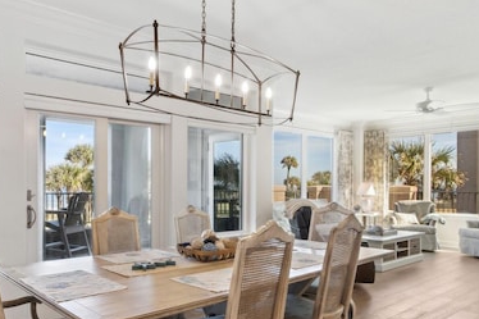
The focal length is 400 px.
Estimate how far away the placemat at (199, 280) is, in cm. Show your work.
Edge pixels: (174, 279), (232, 270)
True size ≈ 30.2 cm
Apparent size = √((232 - 174)² + (279 - 270)²) = 59 px
Depth = focal length · true size / apparent size = 400 · 30.2 / 59 = 204.7 cm
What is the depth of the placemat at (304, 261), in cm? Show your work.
Edge pixels: (291, 260), (321, 263)
True size ≈ 19.1 cm
Apparent size = √((321 - 291)² + (263 - 260)²) = 30 px
Depth = focal length · true size / apparent size = 400 · 19.1 / 30 = 254.7 cm
